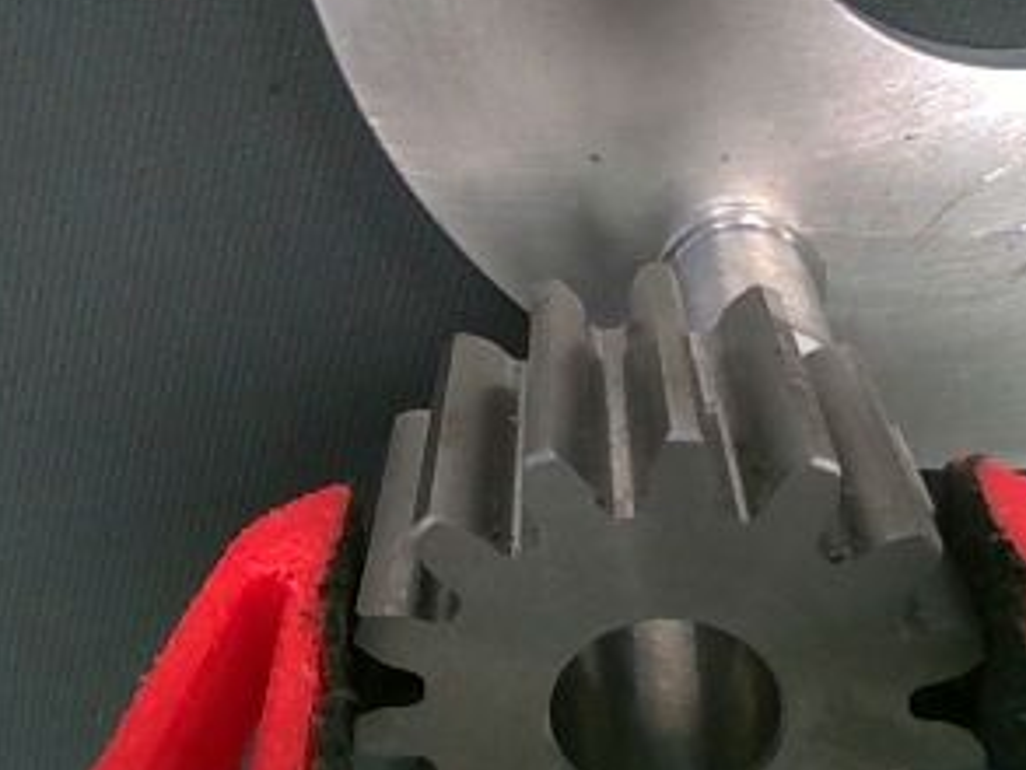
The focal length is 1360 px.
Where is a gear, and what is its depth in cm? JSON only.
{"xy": [656, 579], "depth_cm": 8.3}
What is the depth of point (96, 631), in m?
0.164
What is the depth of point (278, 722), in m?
0.074
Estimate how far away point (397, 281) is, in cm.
14.5
